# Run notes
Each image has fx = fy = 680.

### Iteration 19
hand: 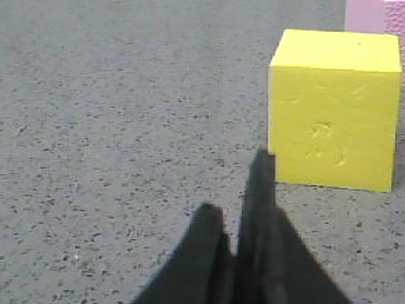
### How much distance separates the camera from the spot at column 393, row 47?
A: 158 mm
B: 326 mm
B

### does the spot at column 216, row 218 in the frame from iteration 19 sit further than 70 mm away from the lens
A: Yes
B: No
A


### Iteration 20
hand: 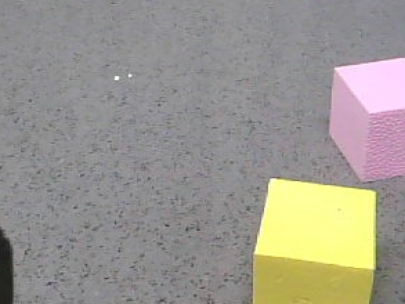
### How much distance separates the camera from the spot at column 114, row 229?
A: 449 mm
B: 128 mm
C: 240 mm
A

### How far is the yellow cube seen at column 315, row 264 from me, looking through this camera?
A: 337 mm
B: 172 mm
A

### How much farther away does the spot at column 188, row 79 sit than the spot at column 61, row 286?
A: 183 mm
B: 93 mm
A


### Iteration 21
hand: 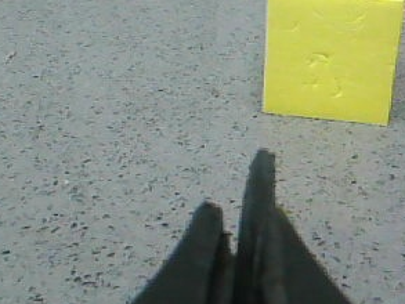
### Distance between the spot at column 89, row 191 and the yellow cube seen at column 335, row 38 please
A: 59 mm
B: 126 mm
B

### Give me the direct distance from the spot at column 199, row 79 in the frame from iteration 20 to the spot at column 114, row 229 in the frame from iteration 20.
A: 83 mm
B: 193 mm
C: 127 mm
B

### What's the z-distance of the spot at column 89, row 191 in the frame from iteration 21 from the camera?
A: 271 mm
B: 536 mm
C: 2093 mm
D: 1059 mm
A

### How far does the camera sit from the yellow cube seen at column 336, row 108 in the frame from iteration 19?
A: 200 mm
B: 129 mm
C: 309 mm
C

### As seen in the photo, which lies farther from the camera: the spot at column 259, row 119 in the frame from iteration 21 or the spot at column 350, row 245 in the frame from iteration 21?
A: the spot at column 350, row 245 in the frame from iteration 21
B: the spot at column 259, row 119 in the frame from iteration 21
B

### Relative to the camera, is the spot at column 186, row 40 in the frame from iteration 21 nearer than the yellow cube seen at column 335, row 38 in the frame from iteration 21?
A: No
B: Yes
A

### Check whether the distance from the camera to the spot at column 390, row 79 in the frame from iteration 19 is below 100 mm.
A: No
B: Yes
A

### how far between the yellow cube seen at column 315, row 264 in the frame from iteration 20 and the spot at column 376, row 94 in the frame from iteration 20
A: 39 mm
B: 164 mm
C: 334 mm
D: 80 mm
B

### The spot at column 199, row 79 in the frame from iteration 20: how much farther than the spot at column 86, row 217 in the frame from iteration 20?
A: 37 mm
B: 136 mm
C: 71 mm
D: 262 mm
B

